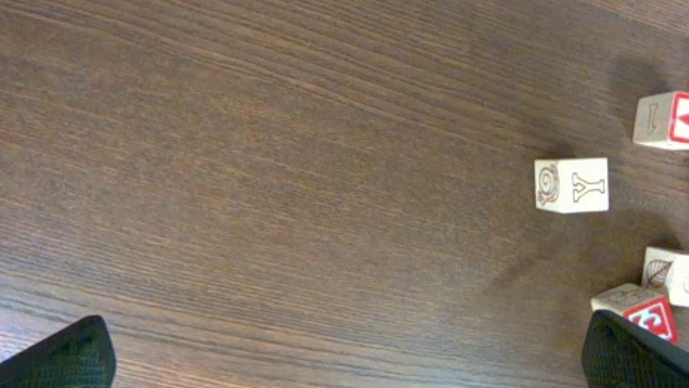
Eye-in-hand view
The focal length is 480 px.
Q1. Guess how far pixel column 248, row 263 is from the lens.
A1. around 11.3 inches

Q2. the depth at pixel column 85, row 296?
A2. around 10.9 inches

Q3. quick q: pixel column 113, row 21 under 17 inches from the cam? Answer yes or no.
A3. yes

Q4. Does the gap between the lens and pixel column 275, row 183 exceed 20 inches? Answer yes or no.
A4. no

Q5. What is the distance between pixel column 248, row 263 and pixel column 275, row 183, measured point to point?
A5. around 2.0 inches

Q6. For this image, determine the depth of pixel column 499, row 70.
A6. around 11.6 inches

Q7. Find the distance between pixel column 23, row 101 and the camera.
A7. around 10.5 inches

